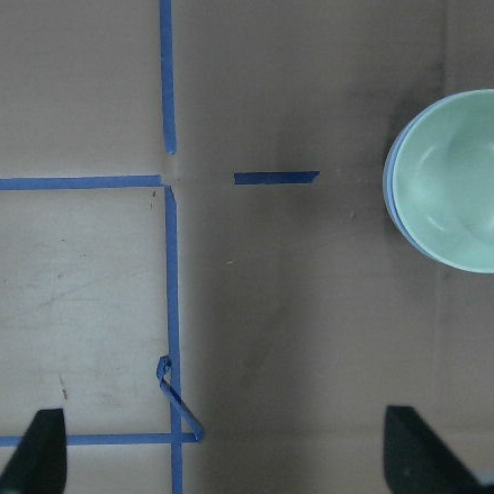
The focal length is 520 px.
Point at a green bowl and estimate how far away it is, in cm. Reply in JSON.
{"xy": [468, 170], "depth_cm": 44.3}
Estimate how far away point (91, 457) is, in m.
0.487
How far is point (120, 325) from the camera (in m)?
0.471
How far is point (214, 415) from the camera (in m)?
0.481
